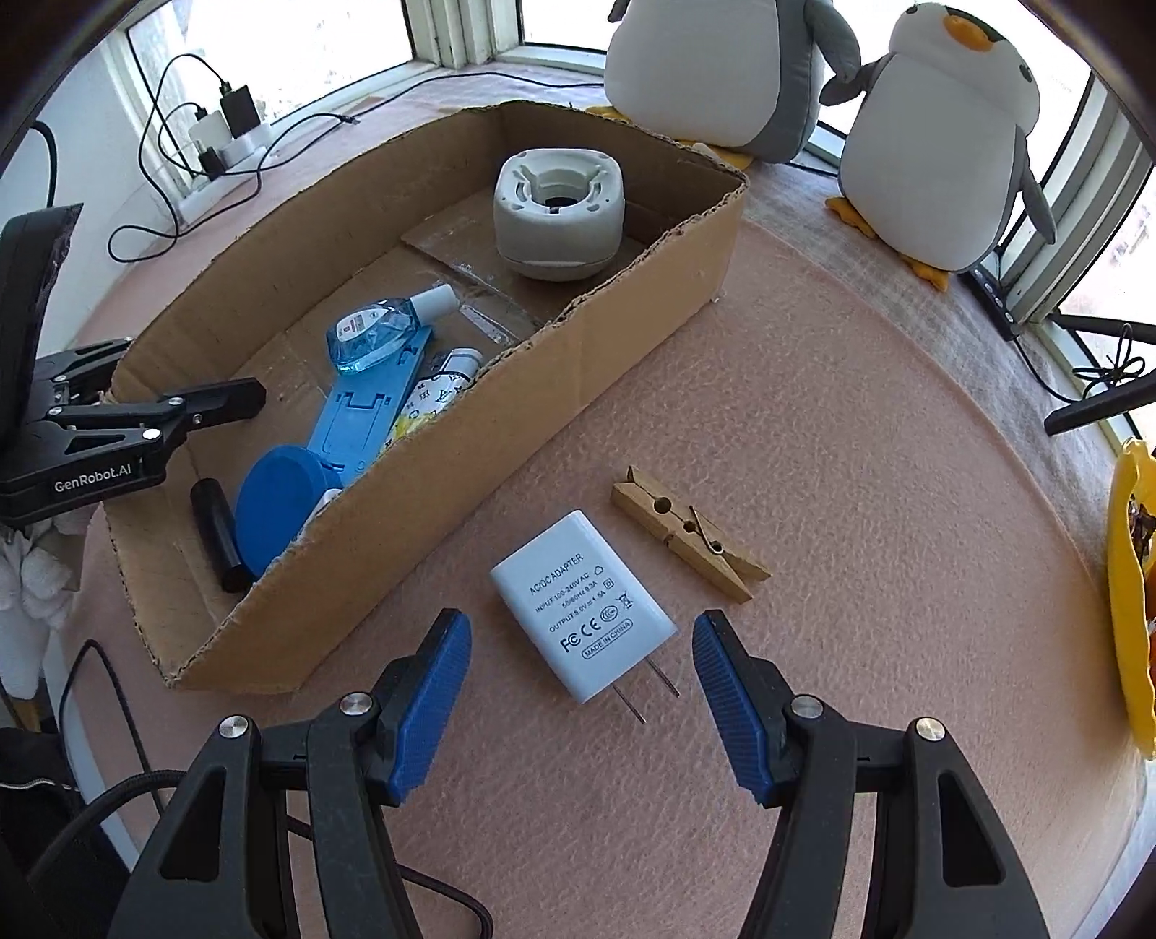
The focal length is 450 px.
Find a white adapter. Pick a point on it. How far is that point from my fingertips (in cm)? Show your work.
Where the fingertips would meet: at (584, 625), depth ≈ 12.9 cm
White adapter: at (582, 614), depth ≈ 12.0 cm
Forward = object depth - fingertip depth = 12.0 - 12.9 = -0.9 cm
Right of the fingertips ≈ -0.1 cm
Down from the fingertips ≈ -0.6 cm
Straight-line distance = √(forward² + right² + down²) = √((-0.9)² + (-0.1)² + (-0.6)²) = 1.1 cm
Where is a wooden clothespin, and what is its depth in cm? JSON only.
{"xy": [687, 534], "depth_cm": 13.8}
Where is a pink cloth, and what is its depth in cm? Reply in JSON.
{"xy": [831, 433], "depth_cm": 16.3}
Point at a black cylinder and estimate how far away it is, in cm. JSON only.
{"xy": [217, 534], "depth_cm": 13.1}
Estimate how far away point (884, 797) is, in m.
0.056
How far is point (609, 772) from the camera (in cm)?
12.3
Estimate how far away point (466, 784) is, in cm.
12.1
